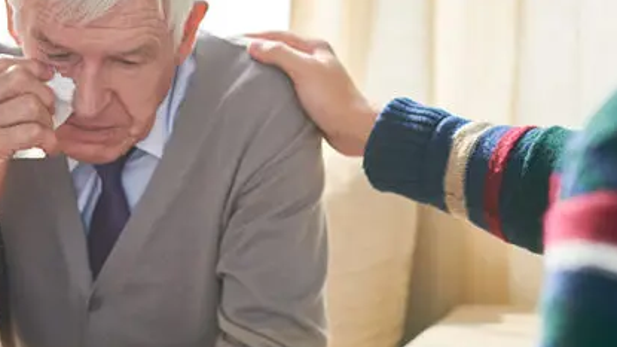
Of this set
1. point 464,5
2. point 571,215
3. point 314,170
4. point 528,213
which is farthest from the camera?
point 464,5

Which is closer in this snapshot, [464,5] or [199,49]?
[199,49]

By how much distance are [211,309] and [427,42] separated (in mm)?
1334

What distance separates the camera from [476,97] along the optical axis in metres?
2.90

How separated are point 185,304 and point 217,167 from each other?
175 mm

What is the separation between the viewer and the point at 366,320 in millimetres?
2694

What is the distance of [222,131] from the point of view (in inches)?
66.6

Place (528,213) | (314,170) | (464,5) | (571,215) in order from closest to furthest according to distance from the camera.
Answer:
(571,215), (528,213), (314,170), (464,5)

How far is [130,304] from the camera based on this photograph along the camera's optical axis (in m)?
1.67

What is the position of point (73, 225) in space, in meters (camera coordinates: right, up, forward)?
(-0.29, -0.06, 1.67)

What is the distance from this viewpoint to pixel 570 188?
729mm

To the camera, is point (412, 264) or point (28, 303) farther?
point (412, 264)

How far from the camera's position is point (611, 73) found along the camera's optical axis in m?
2.84

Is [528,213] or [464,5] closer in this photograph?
[528,213]

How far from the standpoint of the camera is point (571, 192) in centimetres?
72

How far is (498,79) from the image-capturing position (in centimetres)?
290

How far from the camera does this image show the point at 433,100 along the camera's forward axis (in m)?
2.94

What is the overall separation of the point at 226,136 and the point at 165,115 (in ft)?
0.30

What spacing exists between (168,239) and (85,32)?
29 cm

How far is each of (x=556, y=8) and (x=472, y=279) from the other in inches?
24.4

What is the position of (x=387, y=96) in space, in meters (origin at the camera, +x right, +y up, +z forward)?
(0.17, 0.17, 2.92)

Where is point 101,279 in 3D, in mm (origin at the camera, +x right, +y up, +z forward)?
(-253, -129, 1660)

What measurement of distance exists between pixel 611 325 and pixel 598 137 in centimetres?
10
